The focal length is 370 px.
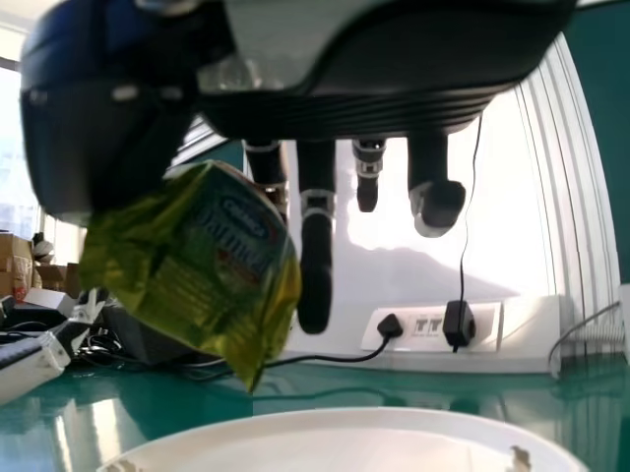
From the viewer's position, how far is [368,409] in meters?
0.33

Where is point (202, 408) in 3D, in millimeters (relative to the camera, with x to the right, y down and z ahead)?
(-165, 210, 409)

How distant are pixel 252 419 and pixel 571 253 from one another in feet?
1.68

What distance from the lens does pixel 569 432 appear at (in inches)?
9.50

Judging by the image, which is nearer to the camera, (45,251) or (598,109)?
(598,109)

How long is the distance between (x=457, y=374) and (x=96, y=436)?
1.522 feet

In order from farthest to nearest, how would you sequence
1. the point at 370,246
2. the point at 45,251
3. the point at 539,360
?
the point at 45,251 > the point at 370,246 > the point at 539,360

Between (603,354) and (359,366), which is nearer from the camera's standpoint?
(603,354)

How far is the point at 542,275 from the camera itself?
541 millimetres

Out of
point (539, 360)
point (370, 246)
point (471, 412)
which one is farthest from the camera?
point (370, 246)

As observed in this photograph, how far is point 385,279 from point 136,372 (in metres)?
0.51

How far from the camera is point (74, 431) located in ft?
0.95

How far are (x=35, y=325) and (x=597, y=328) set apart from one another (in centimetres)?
106.7

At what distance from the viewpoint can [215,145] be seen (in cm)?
111.7

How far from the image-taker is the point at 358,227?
30.08 inches

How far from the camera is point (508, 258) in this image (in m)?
0.58

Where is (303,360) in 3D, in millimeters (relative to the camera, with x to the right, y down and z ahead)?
(-61, 226, 655)

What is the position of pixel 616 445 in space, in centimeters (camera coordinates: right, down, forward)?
(20.0, 14.9, 19.1)

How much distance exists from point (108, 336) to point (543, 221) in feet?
3.30

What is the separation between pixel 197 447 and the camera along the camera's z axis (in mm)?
260

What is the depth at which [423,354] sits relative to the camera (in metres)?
0.54

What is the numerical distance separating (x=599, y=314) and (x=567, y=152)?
26.4 centimetres
